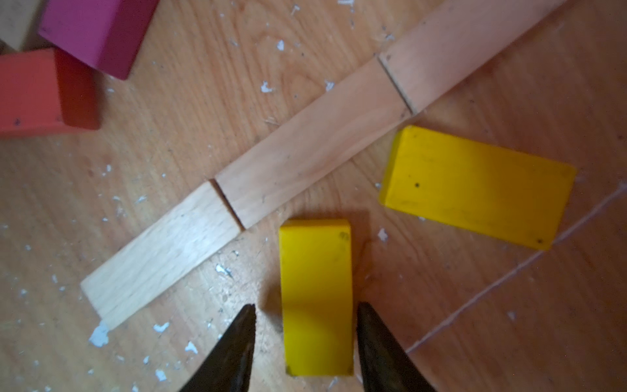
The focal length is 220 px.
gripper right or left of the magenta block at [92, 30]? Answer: right
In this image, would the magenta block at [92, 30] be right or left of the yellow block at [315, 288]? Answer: left
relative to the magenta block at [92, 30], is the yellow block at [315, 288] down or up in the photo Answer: down
